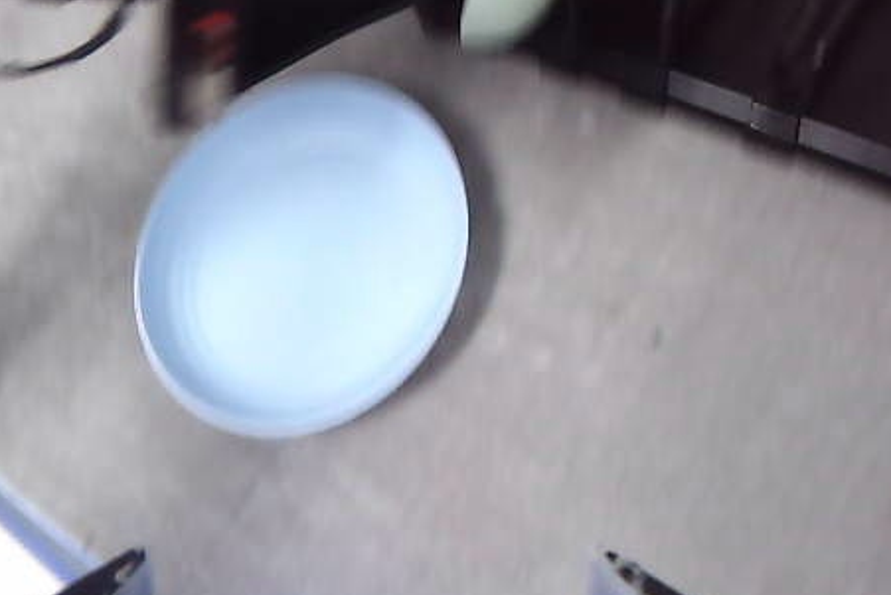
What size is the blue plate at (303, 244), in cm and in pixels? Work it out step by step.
Actual size ≈ 20.3 cm
Edge pixels: (170, 389), (436, 123)
Size in pixels = √((436 − 170)² + (389 − 123)²) = 376 px
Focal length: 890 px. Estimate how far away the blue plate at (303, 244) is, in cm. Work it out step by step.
Distance from the camera = focal length × actual size / size in pixels = 890 × 20.3 / 376 = 48.1 cm
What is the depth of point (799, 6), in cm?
43.6
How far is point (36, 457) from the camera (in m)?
0.540
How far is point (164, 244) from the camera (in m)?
0.525
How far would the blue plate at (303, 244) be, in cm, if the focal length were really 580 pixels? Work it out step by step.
Distance from the camera = focal length × actual size / size in pixels = 580 × 20.3 / 376 = 31.3 cm
